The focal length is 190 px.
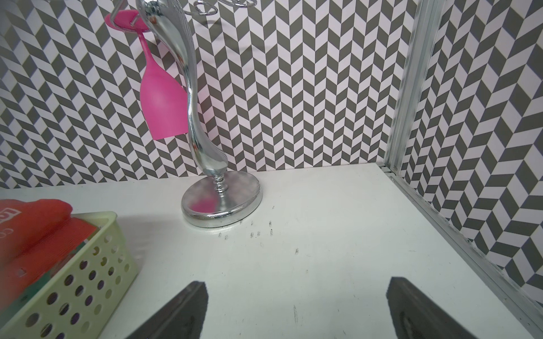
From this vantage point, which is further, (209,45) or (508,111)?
(209,45)

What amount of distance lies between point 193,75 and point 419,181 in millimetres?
488

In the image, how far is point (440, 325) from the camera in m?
0.061

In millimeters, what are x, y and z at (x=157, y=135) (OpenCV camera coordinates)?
(-216, -66, 320)

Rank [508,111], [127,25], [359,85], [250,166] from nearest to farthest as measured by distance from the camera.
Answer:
[508,111] → [127,25] → [359,85] → [250,166]

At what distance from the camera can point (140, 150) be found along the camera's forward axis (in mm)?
436

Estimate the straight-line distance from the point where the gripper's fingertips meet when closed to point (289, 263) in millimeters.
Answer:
176

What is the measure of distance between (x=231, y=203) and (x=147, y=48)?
288 millimetres

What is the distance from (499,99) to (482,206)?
0.153 m

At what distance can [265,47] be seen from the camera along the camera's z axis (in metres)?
0.367

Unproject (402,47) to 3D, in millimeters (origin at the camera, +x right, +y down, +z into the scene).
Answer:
(238, -247, 385)

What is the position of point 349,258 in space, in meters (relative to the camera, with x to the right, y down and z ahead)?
(0.091, 0.106, 0.264)

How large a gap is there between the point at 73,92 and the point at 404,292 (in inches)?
23.03

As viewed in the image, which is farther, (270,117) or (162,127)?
(270,117)

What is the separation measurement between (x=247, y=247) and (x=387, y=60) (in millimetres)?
434

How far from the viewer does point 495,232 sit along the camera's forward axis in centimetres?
28.8

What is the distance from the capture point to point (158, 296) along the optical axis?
22.8 cm

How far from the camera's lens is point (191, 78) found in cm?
27.8

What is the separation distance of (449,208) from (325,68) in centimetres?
35.2

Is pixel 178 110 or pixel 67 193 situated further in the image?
pixel 67 193

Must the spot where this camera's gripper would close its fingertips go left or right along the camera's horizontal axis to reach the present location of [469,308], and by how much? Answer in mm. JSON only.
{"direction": "right", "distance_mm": 200}

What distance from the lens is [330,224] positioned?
0.319m

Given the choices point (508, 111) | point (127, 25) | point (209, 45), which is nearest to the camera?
point (508, 111)

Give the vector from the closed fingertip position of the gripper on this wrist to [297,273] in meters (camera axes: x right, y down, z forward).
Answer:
(0.012, 0.067, 0.154)

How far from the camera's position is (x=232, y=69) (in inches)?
14.86

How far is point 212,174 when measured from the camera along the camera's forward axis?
0.346 m

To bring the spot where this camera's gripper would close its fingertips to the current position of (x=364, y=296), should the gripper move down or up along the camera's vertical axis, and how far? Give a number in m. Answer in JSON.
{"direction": "down", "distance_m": 0.080}
